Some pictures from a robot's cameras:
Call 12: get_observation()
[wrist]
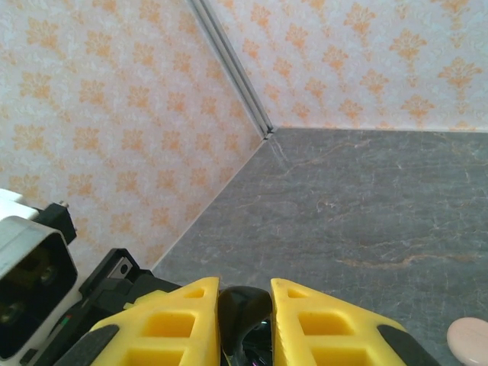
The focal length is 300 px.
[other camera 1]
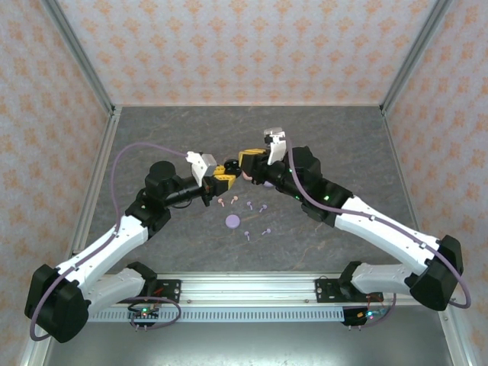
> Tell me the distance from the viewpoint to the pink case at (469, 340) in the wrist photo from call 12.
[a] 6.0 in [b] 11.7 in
b
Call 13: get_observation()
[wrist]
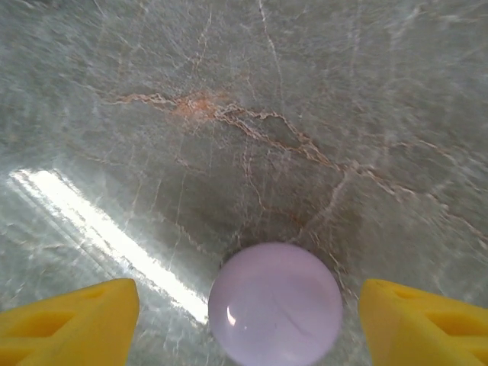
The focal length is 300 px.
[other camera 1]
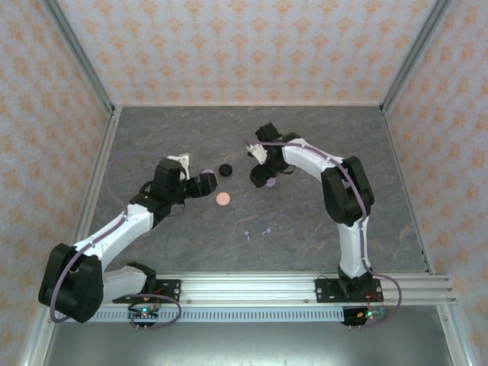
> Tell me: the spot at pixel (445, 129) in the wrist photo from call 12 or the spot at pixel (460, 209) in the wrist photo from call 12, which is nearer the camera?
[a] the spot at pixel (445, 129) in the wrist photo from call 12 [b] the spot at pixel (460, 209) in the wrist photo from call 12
b
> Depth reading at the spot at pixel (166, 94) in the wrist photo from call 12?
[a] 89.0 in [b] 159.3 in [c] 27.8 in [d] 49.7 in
c
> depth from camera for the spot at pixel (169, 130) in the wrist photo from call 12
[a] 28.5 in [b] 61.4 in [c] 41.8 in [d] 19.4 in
a
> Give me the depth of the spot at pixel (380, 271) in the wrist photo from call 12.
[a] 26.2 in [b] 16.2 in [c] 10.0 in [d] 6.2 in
b
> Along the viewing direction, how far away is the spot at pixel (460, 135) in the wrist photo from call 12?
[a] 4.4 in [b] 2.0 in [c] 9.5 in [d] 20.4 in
d
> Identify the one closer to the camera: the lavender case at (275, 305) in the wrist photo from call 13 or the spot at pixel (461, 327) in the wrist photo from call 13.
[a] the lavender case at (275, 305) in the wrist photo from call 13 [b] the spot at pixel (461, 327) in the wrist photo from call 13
b
